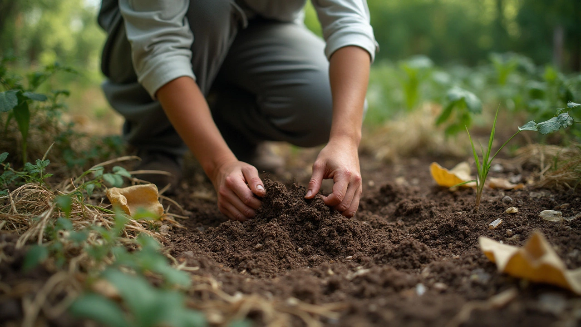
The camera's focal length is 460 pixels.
depth to the dark shoe @ (161, 166) (inches): 33.9
the shirt cuff @ (164, 72) range from camera (inches): 27.8
